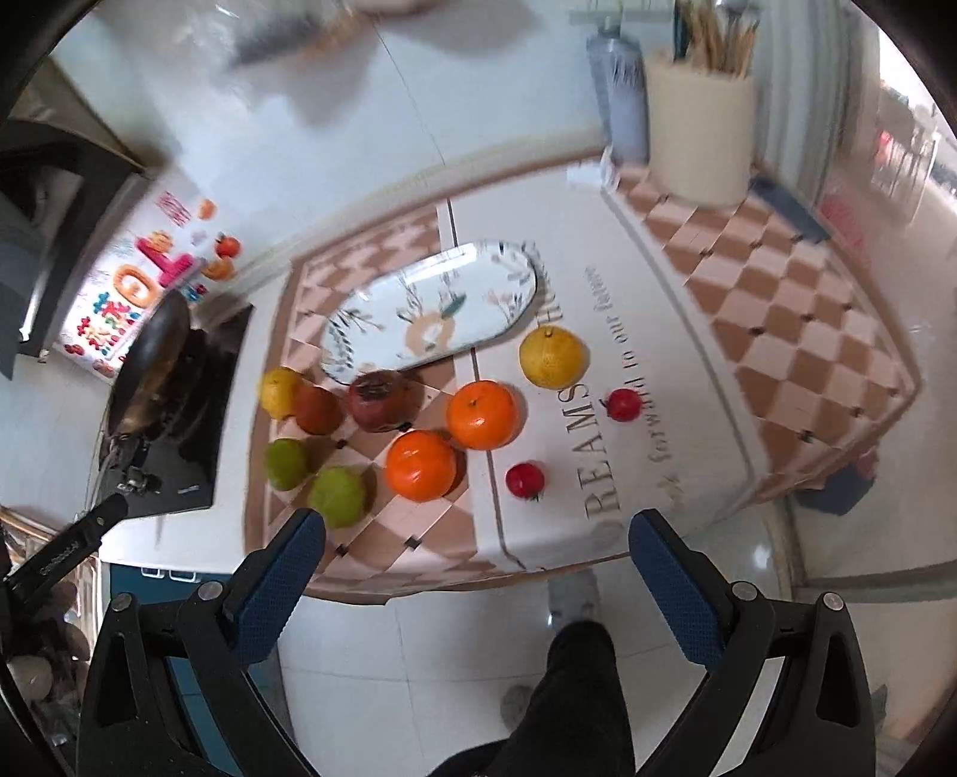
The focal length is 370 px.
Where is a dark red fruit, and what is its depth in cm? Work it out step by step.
Location: (383, 399)
Opposite edges: (373, 371), (388, 430)
Apparent size = √((388 - 373)² + (430 - 371)²) = 61 px
Actual size ≈ 5.8 cm
Distance from the camera = focal length × actual size / apparent size = 370 × 5.8 / 61 = 35.2 cm
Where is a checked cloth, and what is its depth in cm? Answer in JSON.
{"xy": [778, 335], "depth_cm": 26.6}
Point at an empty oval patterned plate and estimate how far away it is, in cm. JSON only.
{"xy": [431, 311], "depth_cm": 39.9}
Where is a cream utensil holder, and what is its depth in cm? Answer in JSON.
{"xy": [700, 132], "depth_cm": 28.4}
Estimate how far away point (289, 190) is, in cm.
50.3
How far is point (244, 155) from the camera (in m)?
0.41
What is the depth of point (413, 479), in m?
0.29
